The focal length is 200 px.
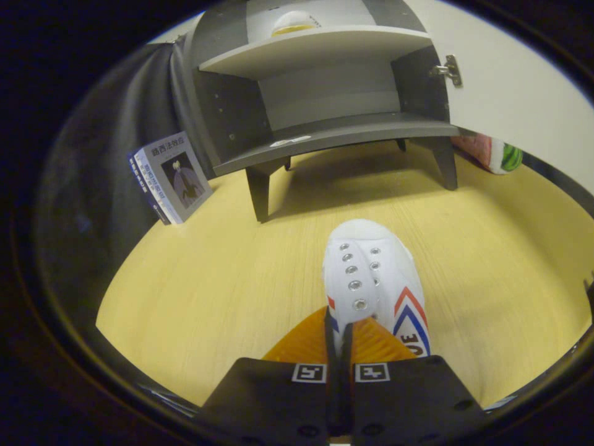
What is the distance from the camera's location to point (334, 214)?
311 mm

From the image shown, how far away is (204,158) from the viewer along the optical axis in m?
0.754

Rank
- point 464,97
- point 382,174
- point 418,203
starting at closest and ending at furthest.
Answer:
point 464,97 < point 418,203 < point 382,174

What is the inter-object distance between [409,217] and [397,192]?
0.246 feet

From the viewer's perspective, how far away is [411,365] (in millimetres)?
53

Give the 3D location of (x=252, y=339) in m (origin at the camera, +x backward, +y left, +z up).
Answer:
(-0.184, 0.057, -0.142)

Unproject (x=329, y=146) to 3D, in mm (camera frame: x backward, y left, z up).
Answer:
(-230, -36, 108)

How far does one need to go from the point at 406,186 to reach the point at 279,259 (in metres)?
0.253

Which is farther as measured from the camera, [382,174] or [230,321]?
[382,174]

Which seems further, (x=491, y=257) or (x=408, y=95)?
(x=408, y=95)

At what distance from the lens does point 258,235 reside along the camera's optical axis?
1.104 ft

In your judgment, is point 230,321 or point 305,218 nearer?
point 230,321

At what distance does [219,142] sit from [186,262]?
25.4 centimetres

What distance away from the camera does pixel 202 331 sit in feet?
0.694

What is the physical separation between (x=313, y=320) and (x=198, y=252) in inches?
12.52

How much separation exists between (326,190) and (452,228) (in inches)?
9.43

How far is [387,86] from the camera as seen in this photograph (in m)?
0.351

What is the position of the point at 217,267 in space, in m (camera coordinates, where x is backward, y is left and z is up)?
(-0.304, 0.131, -0.079)

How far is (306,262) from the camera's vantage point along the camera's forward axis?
9.77 inches

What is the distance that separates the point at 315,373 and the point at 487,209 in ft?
1.061

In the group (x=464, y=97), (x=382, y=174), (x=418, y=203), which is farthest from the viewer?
(x=382, y=174)

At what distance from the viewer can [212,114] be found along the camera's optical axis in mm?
244

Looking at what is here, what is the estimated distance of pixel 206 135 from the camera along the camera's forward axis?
246 mm
